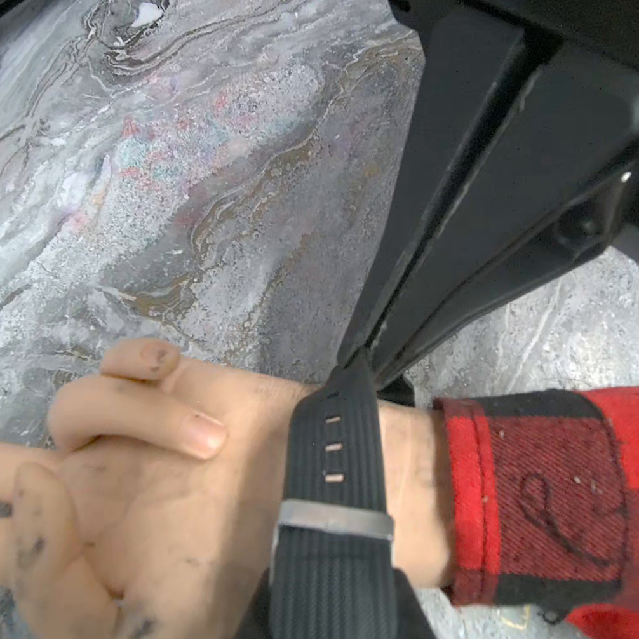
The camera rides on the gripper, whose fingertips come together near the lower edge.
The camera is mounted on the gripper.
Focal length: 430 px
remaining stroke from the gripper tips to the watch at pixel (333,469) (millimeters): 8
